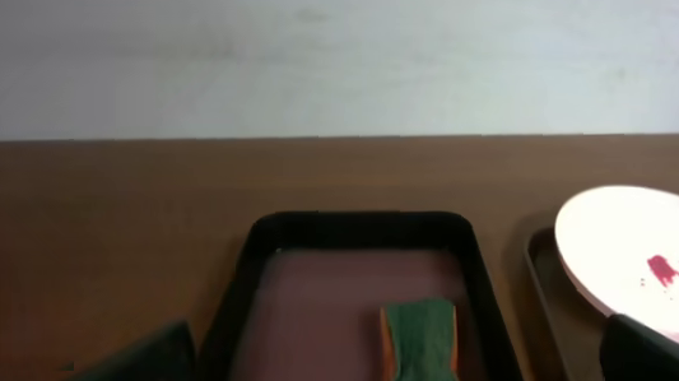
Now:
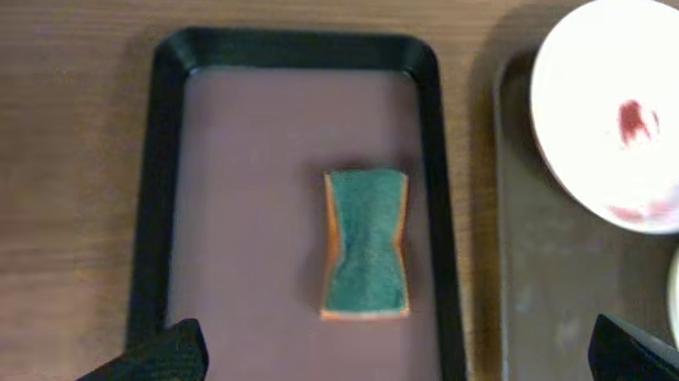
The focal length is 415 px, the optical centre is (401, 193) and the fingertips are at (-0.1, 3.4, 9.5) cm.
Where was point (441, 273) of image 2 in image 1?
out of view
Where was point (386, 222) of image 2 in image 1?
[440, 340]
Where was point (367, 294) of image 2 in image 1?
out of view
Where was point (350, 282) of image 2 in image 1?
out of view
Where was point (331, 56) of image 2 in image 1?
[385, 238]
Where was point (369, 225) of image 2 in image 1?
[423, 342]
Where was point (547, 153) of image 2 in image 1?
[588, 289]
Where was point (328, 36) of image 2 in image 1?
[384, 215]
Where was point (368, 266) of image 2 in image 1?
[425, 377]
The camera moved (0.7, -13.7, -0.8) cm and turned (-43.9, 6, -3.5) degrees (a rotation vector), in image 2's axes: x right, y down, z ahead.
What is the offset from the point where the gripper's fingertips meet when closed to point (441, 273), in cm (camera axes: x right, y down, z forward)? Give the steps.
Match in image 1: out of view, so can't triangulate
Depth ≈ 28.4 cm
Right of the camera = (x - centre x) × depth / focal length = (441 - 401) × 28.4 / 415 = 2.7 cm
Down from the camera = (y - centre y) × depth / focal length = (273 - 193) × 28.4 / 415 = 5.5 cm
Offset = (right, down, depth) - fingertips = (2.7, 5.5, 28.4) - (-0.1, 3.4, 9.5) = (2.8, 2.1, 18.9) cm
If I closed now, would that point be between the fingertips? no
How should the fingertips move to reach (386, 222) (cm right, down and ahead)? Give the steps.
Match in image 1: (440, 340)
Lens distortion: small
Corrected for the turn = (440, 340) rotated by (43.9, -6, 3.5) degrees = (396, 6)
Shift in y = 6 - 222 = -216 px
Pixels from centre = 6 - 193 = -187 px
Depth = (focal length × move down - pixels from centre × move ahead) / shift = (415 × (-13.7) - (-187) × (-0.8)) / (-216) = (-5685.5 - 149.6) / (-216) = -5835.1 / (-216) = 27.0 cm
Right of the camera = (x - centre x) × depth / focal length = (386 - 401) × 27.0 / 415 = -1.0 cm
Down from the camera = (y - centre y) × depth / focal length = (222 - 193) × 27.0 / 415 = 1.9 cm
Offset = (right, down, depth) - fingertips = (-1.0, 1.9, 27.0) - (-0.1, 3.4, 9.5) = (-0.9, -1.5, 17.5) cm
If I closed now, would that point be between the fingertips? no
